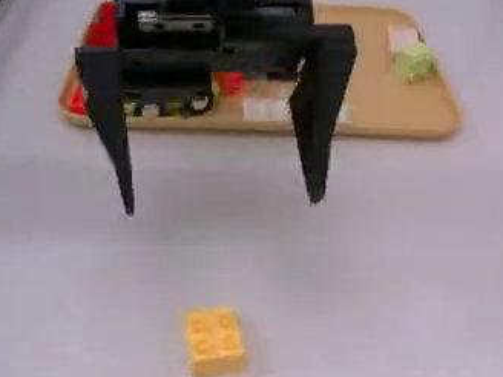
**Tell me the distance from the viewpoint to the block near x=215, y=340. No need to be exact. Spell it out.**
Three hundred fifty-six millimetres.

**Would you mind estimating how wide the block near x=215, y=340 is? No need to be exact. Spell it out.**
Thirty-two millimetres.

